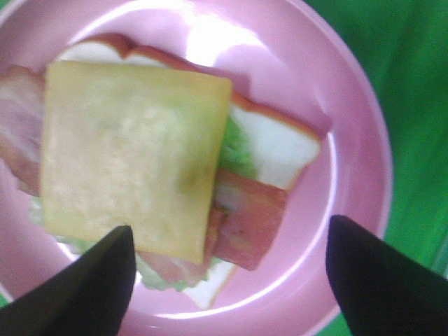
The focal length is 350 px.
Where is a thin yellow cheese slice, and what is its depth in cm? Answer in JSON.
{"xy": [133, 133], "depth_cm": 15.4}
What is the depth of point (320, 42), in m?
0.146
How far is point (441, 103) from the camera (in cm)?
17.4
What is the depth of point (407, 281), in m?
0.078
